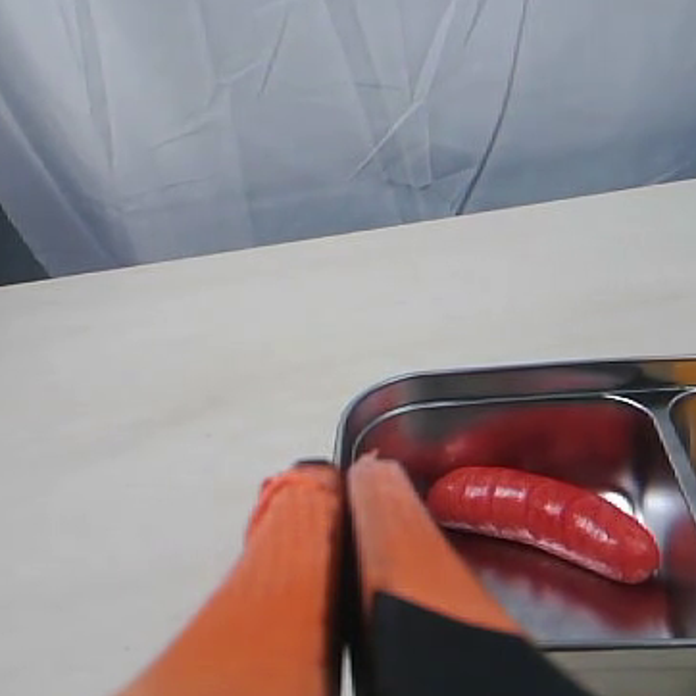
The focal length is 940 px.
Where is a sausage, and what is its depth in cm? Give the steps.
Position in the image: (556, 516)
Edge pixels: (437, 482), (658, 552)
Span in the image = sqrt((658 - 437)^2 + (552 - 482)^2) = 232 px
Real span: about 9.3 cm
Distance = focal length * real span / span in the image = 940 * 9.3 / 232 = 37.7 cm
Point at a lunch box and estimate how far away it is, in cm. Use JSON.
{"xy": [654, 427], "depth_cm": 38.7}
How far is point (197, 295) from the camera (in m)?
0.648
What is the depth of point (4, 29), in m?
0.719
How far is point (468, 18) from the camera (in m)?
0.748
